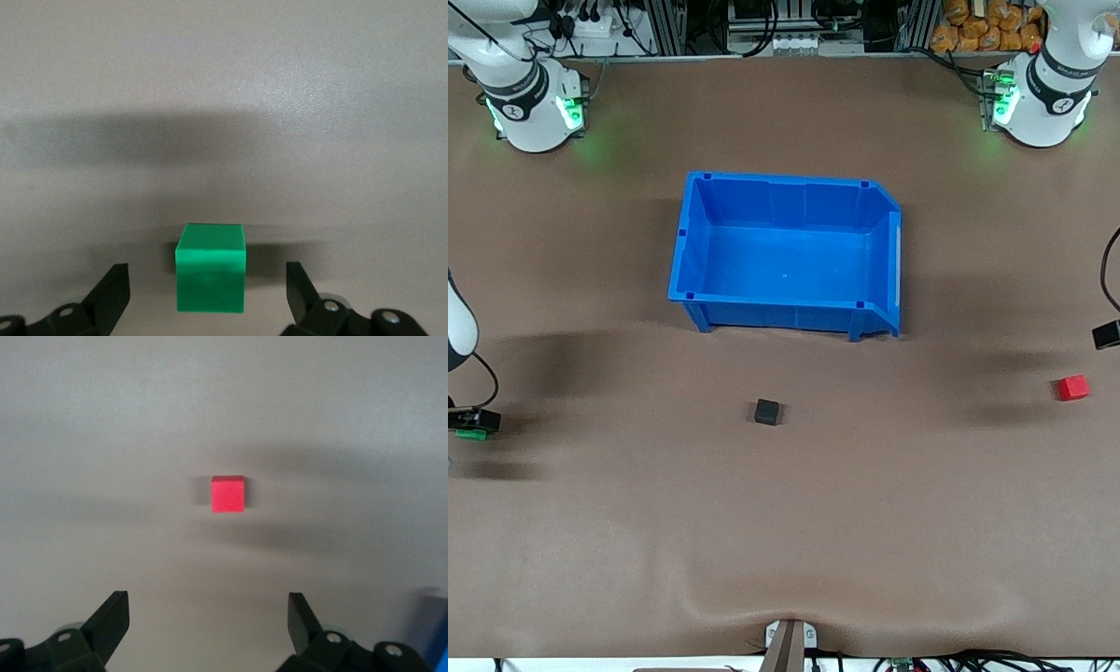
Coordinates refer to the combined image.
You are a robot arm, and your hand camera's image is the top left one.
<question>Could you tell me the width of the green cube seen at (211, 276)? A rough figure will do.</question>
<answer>It's about 4 centimeters across.</answer>
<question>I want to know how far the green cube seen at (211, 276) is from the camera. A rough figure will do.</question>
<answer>Looks like 14 centimeters.</answer>
